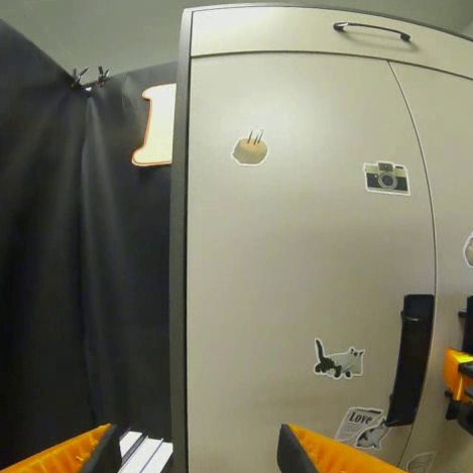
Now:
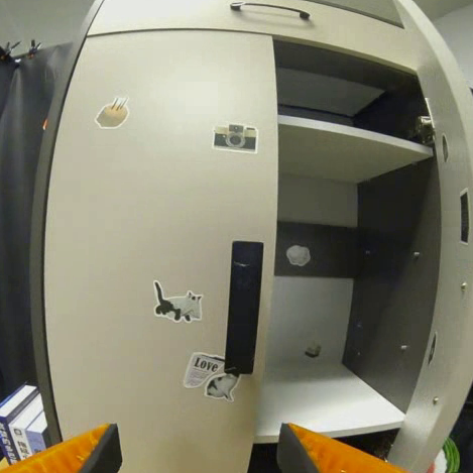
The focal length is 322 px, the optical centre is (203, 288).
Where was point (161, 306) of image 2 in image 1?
[321, 364]
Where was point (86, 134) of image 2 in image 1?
[223, 172]
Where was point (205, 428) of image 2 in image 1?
out of view
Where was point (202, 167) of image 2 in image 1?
[357, 211]
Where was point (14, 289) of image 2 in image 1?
[113, 331]
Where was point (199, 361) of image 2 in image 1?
[354, 415]
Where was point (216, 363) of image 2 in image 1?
[371, 416]
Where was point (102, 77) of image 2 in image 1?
[223, 105]
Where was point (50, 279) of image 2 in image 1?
[193, 336]
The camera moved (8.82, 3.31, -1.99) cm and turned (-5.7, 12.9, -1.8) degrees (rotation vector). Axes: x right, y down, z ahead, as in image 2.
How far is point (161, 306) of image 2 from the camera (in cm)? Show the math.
In image 1: (321, 364)
Lens distortion: too large to triangulate
Estimated depth ≈ 33.6 cm
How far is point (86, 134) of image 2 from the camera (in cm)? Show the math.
In image 1: (223, 172)
Lens distortion: too large to triangulate
Estimated depth ≈ 31.1 cm
